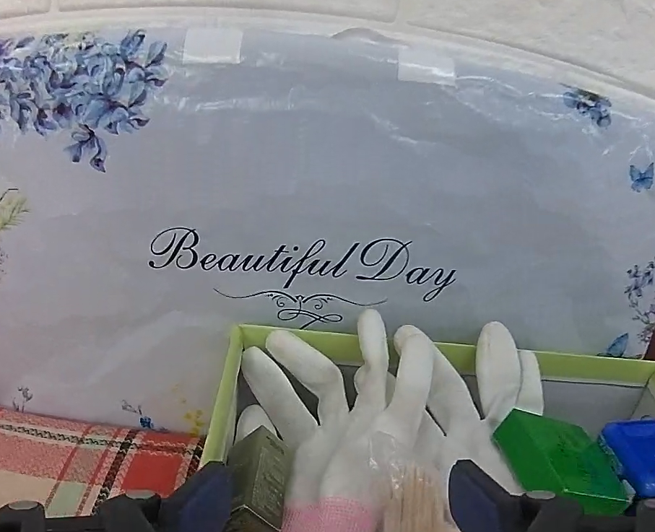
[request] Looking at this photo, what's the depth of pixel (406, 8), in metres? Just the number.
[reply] 0.263
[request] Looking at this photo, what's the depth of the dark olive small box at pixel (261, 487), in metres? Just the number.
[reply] 0.226
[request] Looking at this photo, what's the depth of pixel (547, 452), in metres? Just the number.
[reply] 0.235
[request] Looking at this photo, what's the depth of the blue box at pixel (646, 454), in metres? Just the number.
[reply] 0.242
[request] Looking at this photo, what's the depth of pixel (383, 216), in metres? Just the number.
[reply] 0.286
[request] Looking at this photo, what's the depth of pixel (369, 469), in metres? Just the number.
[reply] 0.232
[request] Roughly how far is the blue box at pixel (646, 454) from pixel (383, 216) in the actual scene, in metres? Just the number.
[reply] 0.196
